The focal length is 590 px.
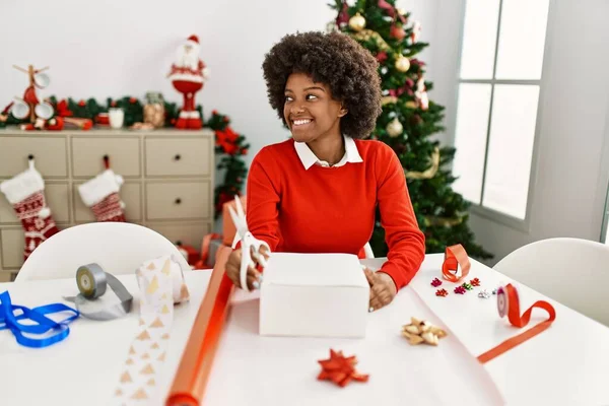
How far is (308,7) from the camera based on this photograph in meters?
3.45

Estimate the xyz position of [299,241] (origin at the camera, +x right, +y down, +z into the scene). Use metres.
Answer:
(-0.01, 0.10, 1.53)

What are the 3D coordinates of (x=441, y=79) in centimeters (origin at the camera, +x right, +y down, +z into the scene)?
(82, -74, 354)

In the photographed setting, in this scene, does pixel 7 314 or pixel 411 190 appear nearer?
pixel 7 314

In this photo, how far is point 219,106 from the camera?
3.48 meters

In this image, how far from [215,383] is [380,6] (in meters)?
2.14

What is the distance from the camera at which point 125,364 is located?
938mm

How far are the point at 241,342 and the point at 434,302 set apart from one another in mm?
434

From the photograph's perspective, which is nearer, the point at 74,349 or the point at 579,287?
the point at 74,349

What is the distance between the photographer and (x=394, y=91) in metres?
2.69

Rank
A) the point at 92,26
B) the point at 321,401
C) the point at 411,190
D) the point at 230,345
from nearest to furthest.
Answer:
the point at 321,401 → the point at 230,345 → the point at 411,190 → the point at 92,26

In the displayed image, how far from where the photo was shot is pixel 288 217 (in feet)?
5.02

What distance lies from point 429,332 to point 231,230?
2.16 metres

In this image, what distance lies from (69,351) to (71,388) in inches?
4.9

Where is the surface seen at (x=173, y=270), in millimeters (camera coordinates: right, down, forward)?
(-254, 131, 1145)

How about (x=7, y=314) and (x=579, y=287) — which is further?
(x=579, y=287)

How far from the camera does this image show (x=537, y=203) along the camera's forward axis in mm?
2770

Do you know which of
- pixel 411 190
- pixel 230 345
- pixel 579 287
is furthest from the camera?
pixel 411 190

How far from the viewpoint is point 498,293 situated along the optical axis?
1.15m

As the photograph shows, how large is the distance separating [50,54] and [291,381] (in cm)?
293

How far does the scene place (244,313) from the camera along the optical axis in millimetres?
1146

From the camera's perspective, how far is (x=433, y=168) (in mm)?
2758

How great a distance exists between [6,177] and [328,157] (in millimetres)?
2115
